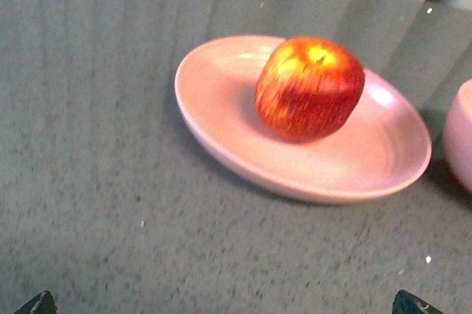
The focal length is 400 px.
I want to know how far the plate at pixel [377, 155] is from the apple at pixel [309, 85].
About 9.3 centimetres
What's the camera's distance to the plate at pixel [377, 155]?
About 30.6 centimetres
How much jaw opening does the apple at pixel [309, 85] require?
About 6.7 centimetres
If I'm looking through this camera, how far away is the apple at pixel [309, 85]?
About 25.6 centimetres
